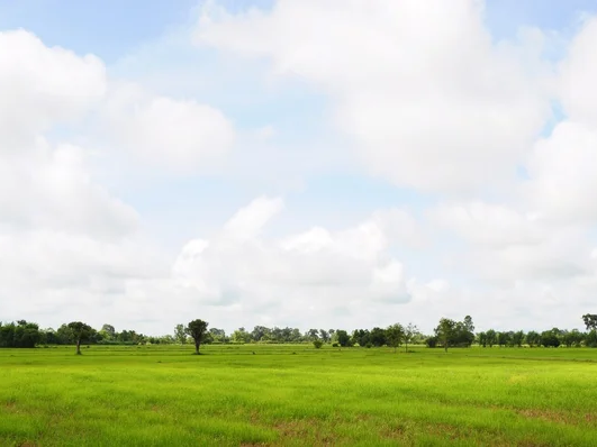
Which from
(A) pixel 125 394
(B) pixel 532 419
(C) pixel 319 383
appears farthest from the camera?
(C) pixel 319 383

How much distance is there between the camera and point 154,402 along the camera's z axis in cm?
2477

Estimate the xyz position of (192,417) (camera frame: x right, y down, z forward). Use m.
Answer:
(-3.93, 7.22, 20.82)

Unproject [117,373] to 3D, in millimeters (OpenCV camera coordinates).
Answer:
(-12885, 10701, 39944)

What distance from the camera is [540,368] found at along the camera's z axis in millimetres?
52360

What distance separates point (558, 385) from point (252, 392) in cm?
1800

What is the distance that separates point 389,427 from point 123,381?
20001mm

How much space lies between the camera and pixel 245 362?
65.2 meters

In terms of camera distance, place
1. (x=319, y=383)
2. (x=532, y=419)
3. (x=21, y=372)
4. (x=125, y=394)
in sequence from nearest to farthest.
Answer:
(x=532, y=419) → (x=125, y=394) → (x=319, y=383) → (x=21, y=372)

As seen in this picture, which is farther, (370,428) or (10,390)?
(10,390)

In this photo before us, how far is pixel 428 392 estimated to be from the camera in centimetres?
2887

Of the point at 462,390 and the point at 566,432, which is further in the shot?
the point at 462,390

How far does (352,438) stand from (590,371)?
3987cm

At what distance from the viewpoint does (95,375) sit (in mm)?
37110

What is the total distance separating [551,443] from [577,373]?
3166 centimetres

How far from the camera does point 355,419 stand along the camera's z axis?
20.9 meters

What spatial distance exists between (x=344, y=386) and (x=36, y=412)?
16087mm

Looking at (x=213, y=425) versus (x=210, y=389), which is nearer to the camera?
(x=213, y=425)

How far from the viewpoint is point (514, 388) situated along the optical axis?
103 ft

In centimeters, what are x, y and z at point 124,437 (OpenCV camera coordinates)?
(-525, 646, 1690)

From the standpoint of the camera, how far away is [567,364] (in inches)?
2497

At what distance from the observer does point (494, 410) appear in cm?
2302

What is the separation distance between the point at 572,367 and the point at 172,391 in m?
43.2
